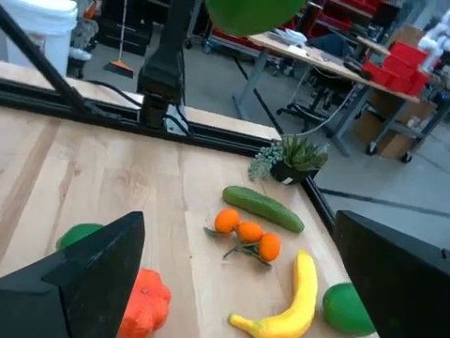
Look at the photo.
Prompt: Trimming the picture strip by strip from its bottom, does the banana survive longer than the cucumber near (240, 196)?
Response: No

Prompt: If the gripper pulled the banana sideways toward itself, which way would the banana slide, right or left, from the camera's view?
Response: Left

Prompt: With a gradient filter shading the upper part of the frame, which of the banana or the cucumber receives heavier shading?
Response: The cucumber

